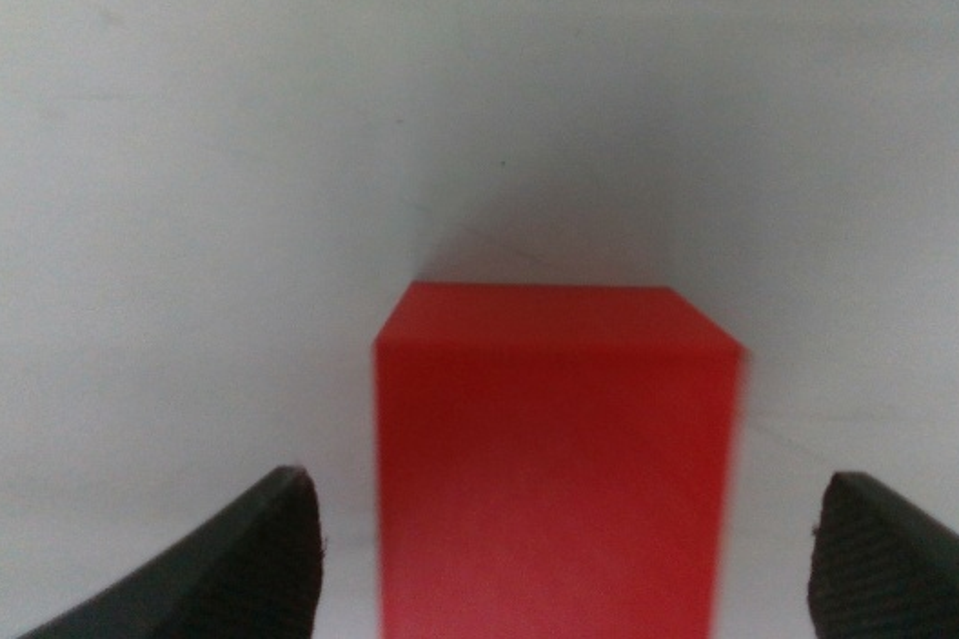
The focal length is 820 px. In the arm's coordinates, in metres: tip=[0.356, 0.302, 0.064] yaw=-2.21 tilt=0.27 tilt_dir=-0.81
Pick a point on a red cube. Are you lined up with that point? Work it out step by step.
Red cube: at (556, 447)
Where the gripper would land: (558, 537)
Gap right in the picture: about -0.001 m
Gap up in the picture: about 0.016 m
Picture right, in the arm's axes = (cos(yaw), sin(yaw)) = (cos(-2.21), sin(-2.21)) = (-0.597, -0.803)
Picture up, in the arm's axes = (-sin(yaw), cos(yaw)) = (0.803, -0.597)
Move = gap right * picture right + gap up * picture up = -0.001 * (-0.597, -0.803) + 0.016 * (0.803, -0.597) = (0.013, -0.009) m
Goal = tip + move = (0.356, 0.302) + (0.013, -0.009) = (0.369, 0.293) m
Length of the move = sqrt(0.013^2 + (-0.009)^2) = 0.016 m
Lined up (within 0.02 m)? 0.016 < 0.02, so yes
